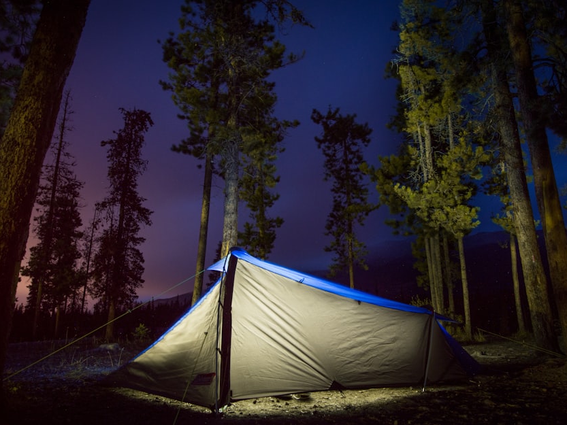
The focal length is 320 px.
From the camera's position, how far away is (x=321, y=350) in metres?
4.94

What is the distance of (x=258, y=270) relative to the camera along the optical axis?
503 centimetres

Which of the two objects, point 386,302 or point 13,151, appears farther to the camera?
point 386,302

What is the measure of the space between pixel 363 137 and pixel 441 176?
433 inches

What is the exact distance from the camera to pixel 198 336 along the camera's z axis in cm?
509

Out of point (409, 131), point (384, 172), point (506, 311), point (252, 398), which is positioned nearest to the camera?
point (252, 398)

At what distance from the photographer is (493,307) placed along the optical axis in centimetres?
4428

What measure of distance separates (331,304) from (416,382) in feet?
5.63

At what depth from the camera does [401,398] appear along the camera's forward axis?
452cm

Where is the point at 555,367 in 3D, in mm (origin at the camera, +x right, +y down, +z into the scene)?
(4795, 2742, 5857)

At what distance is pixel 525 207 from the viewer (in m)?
8.01

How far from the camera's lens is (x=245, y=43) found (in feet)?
34.4

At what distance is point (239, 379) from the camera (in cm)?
458

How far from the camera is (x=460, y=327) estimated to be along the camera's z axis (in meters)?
13.8

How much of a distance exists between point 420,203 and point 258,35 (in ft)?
29.1

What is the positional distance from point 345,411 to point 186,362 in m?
2.46

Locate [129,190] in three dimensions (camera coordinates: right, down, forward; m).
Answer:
(-8.22, -1.19, 16.87)

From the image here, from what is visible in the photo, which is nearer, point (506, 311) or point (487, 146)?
point (487, 146)

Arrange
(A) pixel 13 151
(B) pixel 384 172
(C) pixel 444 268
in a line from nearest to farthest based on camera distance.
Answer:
(A) pixel 13 151 < (B) pixel 384 172 < (C) pixel 444 268

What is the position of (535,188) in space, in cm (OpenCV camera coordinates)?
(467, -44, 616)

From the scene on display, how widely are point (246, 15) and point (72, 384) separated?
11.3m

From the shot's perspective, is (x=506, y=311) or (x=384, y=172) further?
(x=506, y=311)

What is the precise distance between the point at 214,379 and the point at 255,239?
1583 cm
